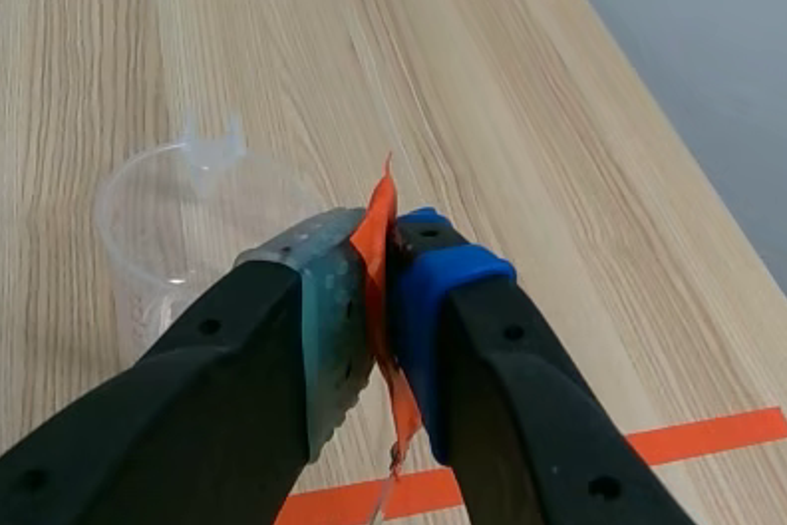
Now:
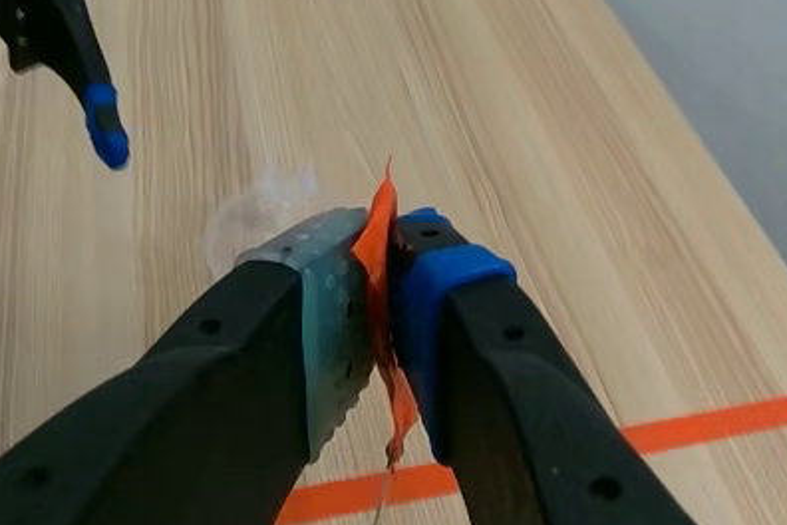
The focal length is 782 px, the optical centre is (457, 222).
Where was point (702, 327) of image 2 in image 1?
[677, 328]
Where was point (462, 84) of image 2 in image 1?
[416, 51]
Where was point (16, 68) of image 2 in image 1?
out of view
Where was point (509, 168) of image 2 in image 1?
[467, 144]
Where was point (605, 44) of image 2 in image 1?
[572, 19]
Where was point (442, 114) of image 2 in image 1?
[393, 81]
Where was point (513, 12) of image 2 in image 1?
out of view
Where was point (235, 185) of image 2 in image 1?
[150, 148]
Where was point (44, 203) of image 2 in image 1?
out of view
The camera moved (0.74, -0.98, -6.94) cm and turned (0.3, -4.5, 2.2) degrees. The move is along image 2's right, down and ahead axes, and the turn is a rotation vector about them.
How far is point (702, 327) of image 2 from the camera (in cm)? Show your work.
Same point in image 1: (677, 328)
Lens distortion: small
Without the rotation = (677, 328) rotated by (-0.3, 4.5, -2.2) degrees = (749, 325)
Parallax in x = 749 - 702 = 47 px
Pixels from centre = 749 - 457 = 292 px
Depth = (focal length × move right - pixels from centre × move ahead) / parallax = (782 × 0.74 - 292 × (-6.94)) / 47 = (578.68 - (-2026.48)) / 47 = 2605.16 / 47 = 55.4 cm
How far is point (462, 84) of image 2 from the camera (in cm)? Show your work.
Same point in image 1: (416, 51)
Lens distortion: small
Without the rotation = (416, 51) rotated by (-0.3, 4.5, -2.2) degrees = (471, 56)
Parallax in y = 56 - 84 = -28 px
Pixels from centre = 56 - 222 = -166 px
Depth = (focal length × move down - pixels from centre × move ahead) / parallax = (782 × (-0.98) - (-166) × (-6.94)) / (-28) = (-766.36 - 1152.04) / (-28) = -1918.4 / (-28) = 68.5 cm
